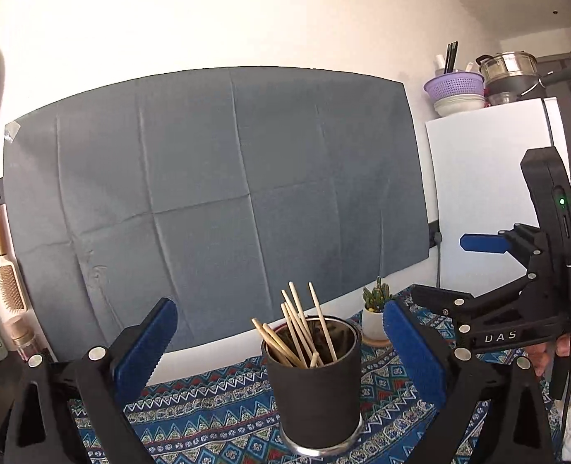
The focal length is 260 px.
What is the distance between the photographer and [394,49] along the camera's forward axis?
705mm

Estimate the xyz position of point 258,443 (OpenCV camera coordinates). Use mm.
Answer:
(-35, 291, 260)

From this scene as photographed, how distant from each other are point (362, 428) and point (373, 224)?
1.821 feet

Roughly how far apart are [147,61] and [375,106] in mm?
641

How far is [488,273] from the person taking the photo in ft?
2.24

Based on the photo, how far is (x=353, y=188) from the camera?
667 millimetres

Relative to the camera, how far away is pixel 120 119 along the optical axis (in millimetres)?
407

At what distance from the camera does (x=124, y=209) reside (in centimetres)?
43.8

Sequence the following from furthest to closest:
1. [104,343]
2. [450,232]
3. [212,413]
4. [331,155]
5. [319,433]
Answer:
[450,232]
[331,155]
[104,343]
[212,413]
[319,433]

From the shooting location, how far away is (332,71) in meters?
0.60

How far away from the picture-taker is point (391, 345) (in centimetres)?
43.5

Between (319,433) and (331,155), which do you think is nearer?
(319,433)

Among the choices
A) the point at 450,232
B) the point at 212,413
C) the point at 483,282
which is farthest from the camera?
the point at 450,232

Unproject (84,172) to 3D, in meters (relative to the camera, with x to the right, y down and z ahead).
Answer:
(-0.406, -0.119, 0.388)

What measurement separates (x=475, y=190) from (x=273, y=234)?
699 millimetres

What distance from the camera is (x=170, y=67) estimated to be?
443 millimetres

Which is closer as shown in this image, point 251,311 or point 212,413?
point 212,413

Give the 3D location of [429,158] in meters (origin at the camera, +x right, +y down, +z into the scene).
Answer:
(0.534, -0.268, 0.810)

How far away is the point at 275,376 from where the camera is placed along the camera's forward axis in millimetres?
223

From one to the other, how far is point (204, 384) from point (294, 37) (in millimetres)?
850

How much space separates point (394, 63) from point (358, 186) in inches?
20.47

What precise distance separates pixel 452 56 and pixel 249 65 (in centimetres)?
62.0

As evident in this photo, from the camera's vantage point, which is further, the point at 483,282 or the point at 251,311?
the point at 483,282
